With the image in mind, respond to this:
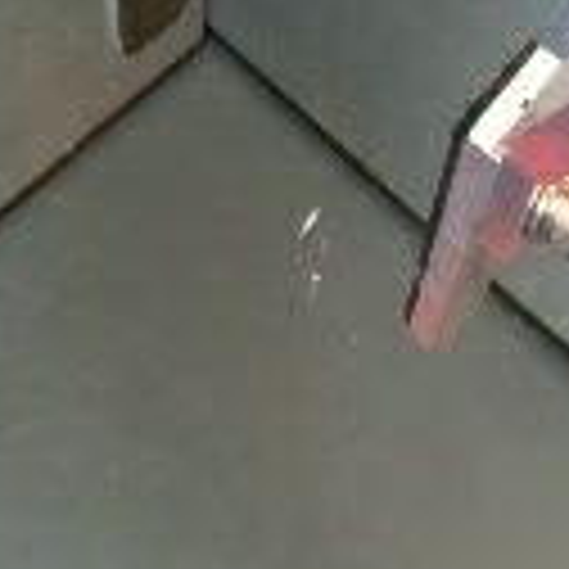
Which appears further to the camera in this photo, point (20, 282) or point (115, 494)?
point (20, 282)

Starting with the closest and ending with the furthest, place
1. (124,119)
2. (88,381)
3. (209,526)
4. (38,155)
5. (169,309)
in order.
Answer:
(209,526)
(88,381)
(169,309)
(38,155)
(124,119)

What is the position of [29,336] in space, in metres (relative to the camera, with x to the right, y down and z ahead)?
(-0.124, 0.019, 0.337)

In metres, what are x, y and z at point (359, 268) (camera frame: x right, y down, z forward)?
(0.038, -0.006, 0.367)

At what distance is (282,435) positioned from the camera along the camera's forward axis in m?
0.322

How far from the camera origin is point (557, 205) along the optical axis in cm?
11.8

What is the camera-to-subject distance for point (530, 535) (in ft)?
1.011

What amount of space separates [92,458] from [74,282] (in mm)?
76

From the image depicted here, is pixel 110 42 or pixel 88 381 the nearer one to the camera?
pixel 88 381

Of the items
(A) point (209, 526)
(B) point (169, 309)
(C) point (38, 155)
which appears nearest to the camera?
(A) point (209, 526)

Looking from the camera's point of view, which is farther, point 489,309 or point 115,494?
point 489,309

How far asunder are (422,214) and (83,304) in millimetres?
178

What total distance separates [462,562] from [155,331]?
0.160 m

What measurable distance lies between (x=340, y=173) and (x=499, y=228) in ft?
0.914

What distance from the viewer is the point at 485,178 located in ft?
0.378

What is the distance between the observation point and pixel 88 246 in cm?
36.4

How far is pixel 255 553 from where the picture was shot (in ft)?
0.972

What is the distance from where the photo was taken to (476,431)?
0.329 m

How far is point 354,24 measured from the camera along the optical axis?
1.298 ft

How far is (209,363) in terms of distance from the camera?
1.105 feet

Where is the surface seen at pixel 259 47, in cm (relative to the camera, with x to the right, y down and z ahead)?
(-1.5, -10.6, 42.3)

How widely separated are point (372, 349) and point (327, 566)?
0.085 meters

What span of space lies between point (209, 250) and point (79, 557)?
13.4 cm
